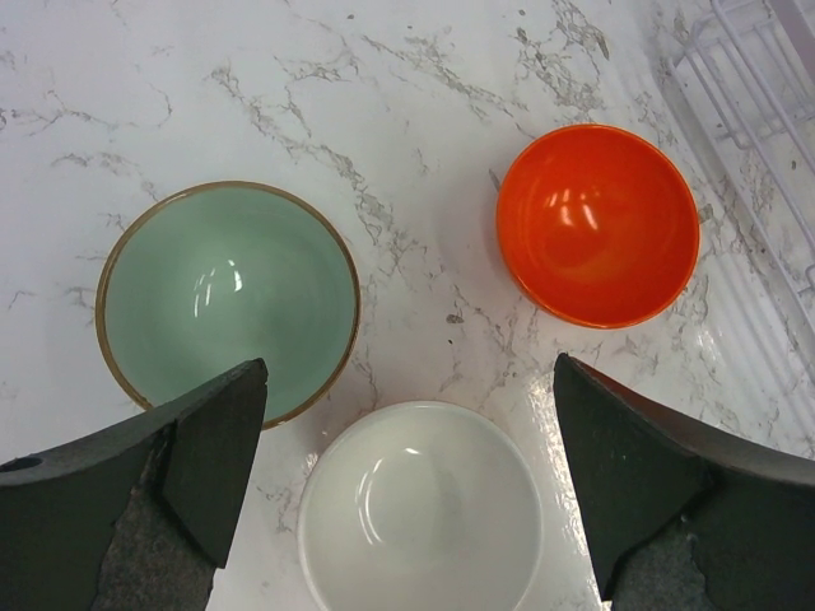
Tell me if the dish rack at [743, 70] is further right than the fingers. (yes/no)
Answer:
Yes.
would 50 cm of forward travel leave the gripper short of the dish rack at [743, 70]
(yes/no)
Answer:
No.
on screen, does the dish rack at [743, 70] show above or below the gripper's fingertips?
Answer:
Above.
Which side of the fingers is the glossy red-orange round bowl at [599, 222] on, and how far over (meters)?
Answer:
Right: 0.11 m.
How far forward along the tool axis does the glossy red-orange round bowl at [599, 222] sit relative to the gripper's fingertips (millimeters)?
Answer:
148 mm.
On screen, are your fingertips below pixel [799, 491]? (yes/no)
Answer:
No.
